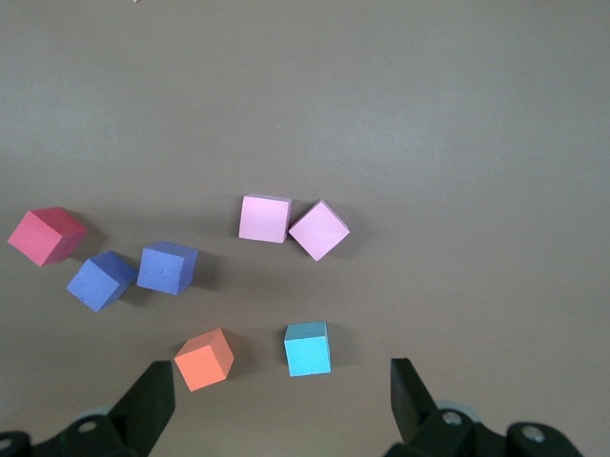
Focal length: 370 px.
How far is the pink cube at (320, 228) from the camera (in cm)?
51.8
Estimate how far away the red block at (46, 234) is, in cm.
51.8
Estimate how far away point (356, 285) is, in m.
0.581
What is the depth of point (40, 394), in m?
0.630
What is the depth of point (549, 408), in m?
0.602
